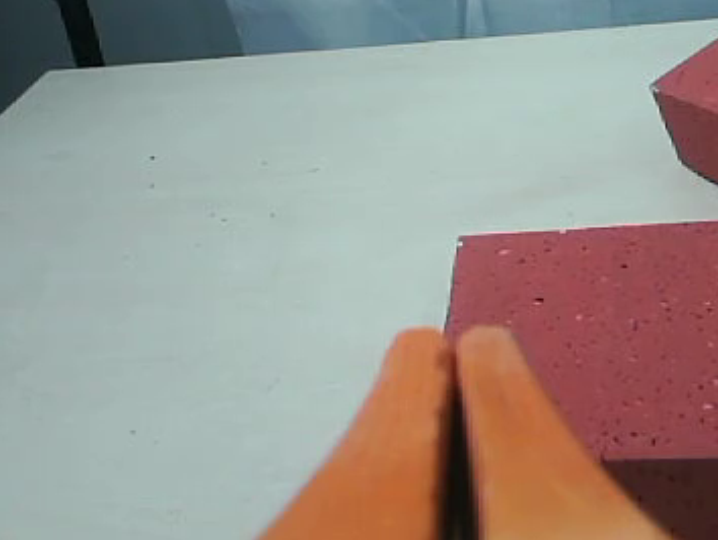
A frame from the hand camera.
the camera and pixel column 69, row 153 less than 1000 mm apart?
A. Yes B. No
A
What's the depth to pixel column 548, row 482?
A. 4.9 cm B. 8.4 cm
B
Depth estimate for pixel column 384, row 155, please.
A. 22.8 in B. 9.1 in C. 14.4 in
A
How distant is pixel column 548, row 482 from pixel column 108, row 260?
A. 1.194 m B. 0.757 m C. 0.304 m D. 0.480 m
D
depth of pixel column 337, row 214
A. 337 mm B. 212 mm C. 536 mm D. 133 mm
C
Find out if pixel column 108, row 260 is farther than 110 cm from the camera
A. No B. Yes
A
